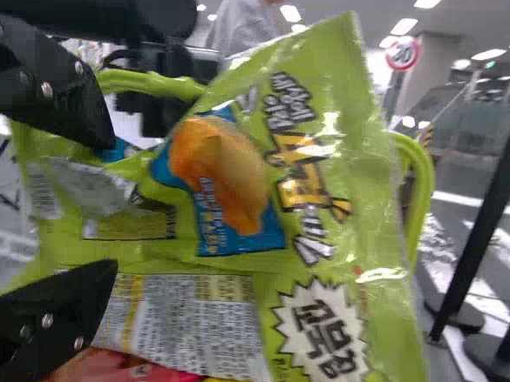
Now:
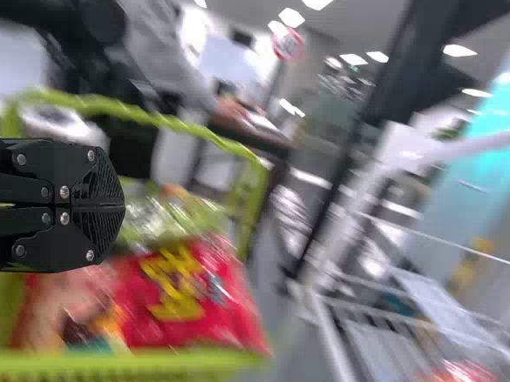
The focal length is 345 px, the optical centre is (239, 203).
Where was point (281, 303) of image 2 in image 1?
[432, 354]
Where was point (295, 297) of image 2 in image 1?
[450, 347]
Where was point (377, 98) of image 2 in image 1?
out of view
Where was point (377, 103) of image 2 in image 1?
out of view
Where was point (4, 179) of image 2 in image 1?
on the gripper
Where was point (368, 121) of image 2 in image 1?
out of view
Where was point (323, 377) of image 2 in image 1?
out of view
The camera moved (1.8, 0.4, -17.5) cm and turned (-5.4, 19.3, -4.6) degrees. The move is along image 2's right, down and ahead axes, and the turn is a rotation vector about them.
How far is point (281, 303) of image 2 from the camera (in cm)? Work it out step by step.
In image 1: (432, 354)
Lens distortion: small
With the camera's turn undone = (432, 354) rotated by (5.4, -19.3, 4.6) degrees = (286, 311)
Disparity in y = 311 - 303 = 8 px, too small to triangulate
Depth ~ 206.6 cm
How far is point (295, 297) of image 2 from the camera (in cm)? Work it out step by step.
In image 1: (450, 347)
Lens distortion: small
With the camera's turn undone = (450, 347) rotated by (5.4, -19.3, 4.6) degrees = (301, 305)
Disparity in y = 305 - 297 = 8 px, too small to triangulate
Depth ~ 217.2 cm
